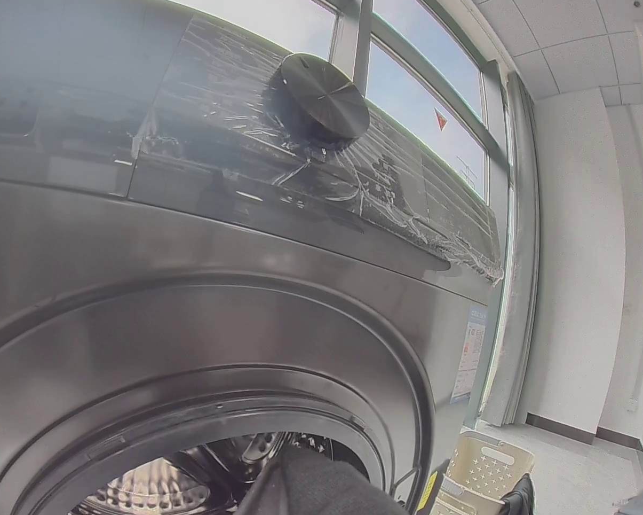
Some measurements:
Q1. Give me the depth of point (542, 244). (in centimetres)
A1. 190.4

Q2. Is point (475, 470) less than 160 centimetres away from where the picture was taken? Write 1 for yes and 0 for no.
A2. 1

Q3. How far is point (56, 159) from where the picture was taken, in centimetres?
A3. 7.8

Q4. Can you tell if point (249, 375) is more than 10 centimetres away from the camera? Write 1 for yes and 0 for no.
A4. 1

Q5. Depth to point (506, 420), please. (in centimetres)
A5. 166.2

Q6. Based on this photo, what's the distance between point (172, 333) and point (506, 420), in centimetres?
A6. 243.6

